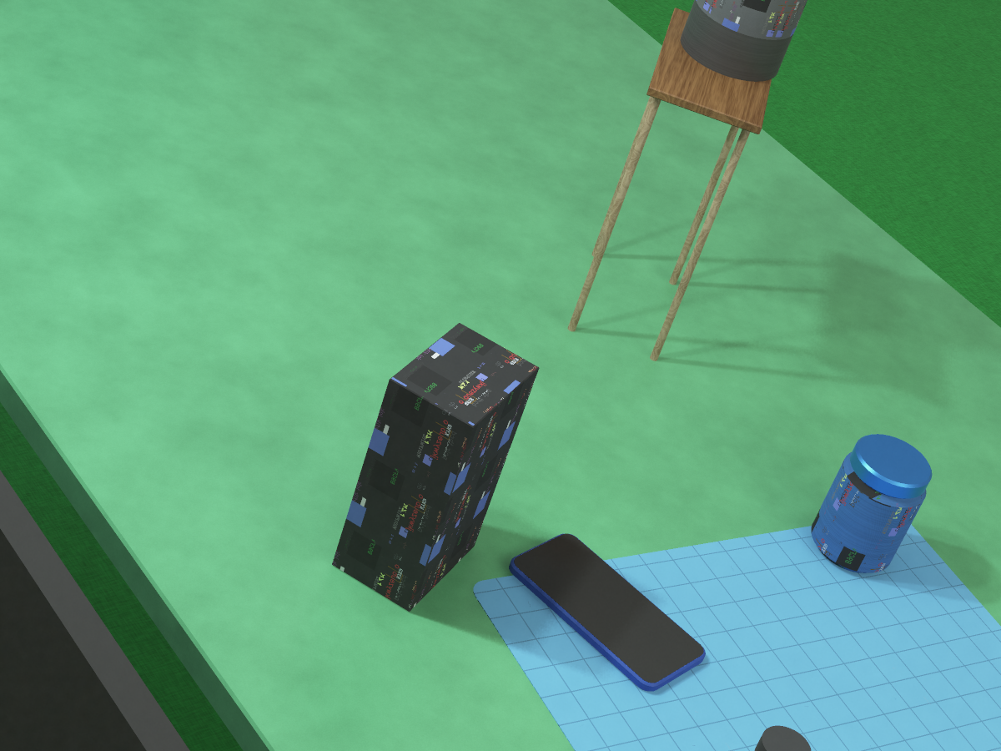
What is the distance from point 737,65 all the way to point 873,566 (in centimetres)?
42.6

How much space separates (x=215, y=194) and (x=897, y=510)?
0.661 m

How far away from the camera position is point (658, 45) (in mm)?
2257

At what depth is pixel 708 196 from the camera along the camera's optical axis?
178.6cm

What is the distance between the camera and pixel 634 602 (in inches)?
57.08

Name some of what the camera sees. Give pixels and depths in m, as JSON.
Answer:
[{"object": "phone", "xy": [607, 612], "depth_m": 1.433}, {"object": "box", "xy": [433, 464], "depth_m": 1.319}]

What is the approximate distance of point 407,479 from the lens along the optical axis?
1336mm

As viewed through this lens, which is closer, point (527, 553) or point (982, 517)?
point (527, 553)

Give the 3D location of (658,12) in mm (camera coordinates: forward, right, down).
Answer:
(3852, 311, -712)

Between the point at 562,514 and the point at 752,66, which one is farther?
the point at 752,66

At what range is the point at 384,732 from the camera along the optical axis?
1290 millimetres

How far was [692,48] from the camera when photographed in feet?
5.385

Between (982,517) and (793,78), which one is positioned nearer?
(982,517)

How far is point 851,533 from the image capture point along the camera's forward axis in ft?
5.061

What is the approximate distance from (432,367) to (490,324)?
14.95 inches

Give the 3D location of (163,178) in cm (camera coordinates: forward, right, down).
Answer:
(174.3, -30.0, -17.5)

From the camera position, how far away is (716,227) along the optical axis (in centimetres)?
195.5

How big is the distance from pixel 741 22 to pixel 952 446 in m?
0.436
